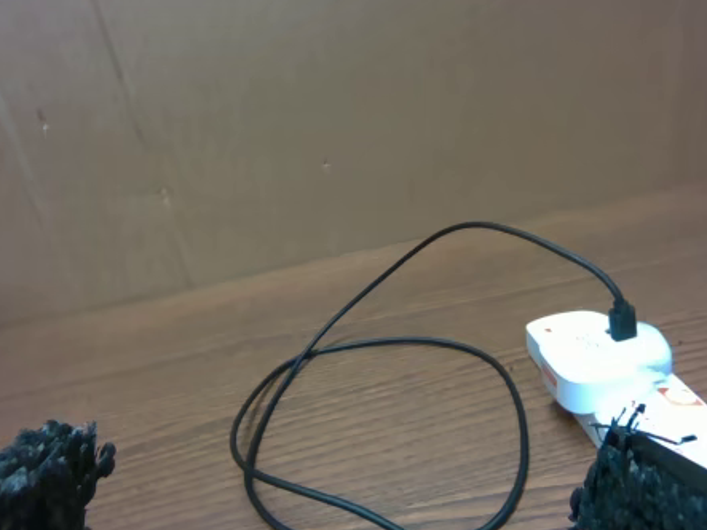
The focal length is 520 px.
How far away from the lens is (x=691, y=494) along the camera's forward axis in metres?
0.07

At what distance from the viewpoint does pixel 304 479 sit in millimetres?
335

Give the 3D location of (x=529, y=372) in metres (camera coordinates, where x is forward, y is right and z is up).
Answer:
(0.384, 0.129, -0.080)

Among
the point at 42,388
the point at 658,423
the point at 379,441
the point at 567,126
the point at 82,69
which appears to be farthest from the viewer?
the point at 567,126

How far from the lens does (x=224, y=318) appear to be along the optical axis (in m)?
0.56

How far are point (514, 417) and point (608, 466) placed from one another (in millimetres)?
273

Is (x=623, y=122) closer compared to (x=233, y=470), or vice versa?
(x=233, y=470)

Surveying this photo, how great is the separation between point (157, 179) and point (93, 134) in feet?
0.27

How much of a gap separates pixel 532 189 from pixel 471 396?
34.0cm

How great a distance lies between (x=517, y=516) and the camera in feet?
0.93

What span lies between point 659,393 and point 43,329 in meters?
0.64

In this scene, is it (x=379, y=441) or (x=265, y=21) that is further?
(x=265, y=21)

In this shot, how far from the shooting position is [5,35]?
521 mm

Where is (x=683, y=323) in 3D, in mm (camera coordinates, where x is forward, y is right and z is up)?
(398, 254, -45)

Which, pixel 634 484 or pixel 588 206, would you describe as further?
pixel 588 206

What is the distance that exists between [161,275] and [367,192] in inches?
10.78

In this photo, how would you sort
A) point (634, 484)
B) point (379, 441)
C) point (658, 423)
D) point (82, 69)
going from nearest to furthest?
point (634, 484) < point (658, 423) < point (379, 441) < point (82, 69)

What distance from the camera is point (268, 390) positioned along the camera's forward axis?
428 mm

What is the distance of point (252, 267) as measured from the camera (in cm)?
64.2

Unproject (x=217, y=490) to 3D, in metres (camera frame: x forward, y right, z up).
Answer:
(0.341, -0.090, -0.149)

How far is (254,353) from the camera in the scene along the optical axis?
1.582ft

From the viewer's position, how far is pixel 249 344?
19.64 inches
